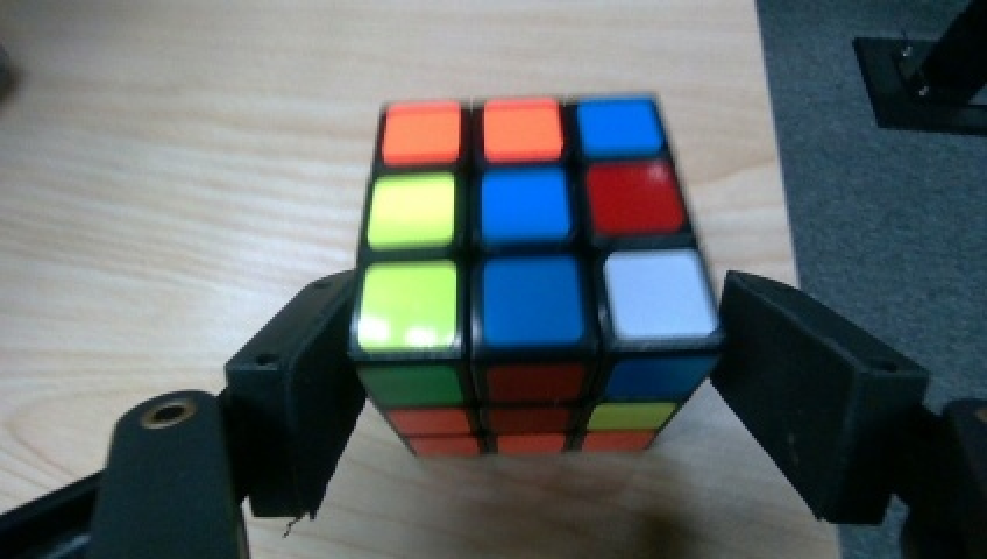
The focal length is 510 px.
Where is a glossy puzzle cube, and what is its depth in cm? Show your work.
Pixel: (529, 273)
Edge pixels: (359, 276), (706, 276)
Span in the image = 706 − 359 = 347 px
Real span ≈ 4.7 cm
Distance from the camera = focal length × real span / span in the image = 510 × 4.7 / 347 = 6.9 cm
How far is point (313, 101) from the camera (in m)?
0.194
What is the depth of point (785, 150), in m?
1.010
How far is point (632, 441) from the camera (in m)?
0.112
